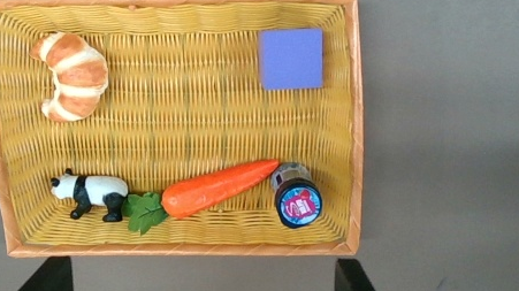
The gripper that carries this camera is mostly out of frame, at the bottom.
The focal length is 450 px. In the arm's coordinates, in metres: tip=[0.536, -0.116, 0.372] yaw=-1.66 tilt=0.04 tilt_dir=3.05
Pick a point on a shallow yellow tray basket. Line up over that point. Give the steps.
Shallow yellow tray basket: pixel (185, 110)
Going straight down, the gripper lands at: (223, 130)
Offset right in the image ≈ -0.044 m
Offset up in the image ≈ 0.024 m
Image right, in the arm's axes = (cos(yaw), sin(yaw)) = (cos(-1.66), sin(-1.66)) = (-0.089, -0.996)
Image up, in the arm's axes = (-sin(yaw), cos(yaw)) = (0.996, -0.089)
Move = offset right × image right + offset up × image up = -0.044 × (-0.089, -0.996) + 0.024 × (0.996, -0.089) = (0.028, 0.042) m
New position = tip + move = (0.536, -0.116) + (0.028, 0.042) = (0.564, -0.074) m
Distance to move = √(0.028² + 0.042²) = 0.050 m
Lined up before moving (within 0.02 m)? 0.050 ≥ 0.02, so no
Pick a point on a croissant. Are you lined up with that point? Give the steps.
Croissant: pixel (78, 66)
Going straight down, the gripper lands at: (223, 130)
Offset right in the image ≈ -0.151 m
Offset up in the image ≈ 0.080 m
Image right, in the arm's axes = (cos(yaw), sin(yaw)) = (cos(-1.66), sin(-1.66)) = (-0.089, -0.996)
Image up, in the arm's axes = (-sin(yaw), cos(yaw)) = (0.996, -0.089)
Move = offset right × image right + offset up × image up = -0.151 × (-0.089, -0.996) + 0.080 × (0.996, -0.089) = (0.093, 0.143) m
New position = tip + move = (0.536, -0.116) + (0.093, 0.143) = (0.629, 0.027) m
Distance to move = √(0.093² + 0.143²) = 0.171 m
Lined up (within 0.02 m)? 0.171 ≥ 0.02, so no
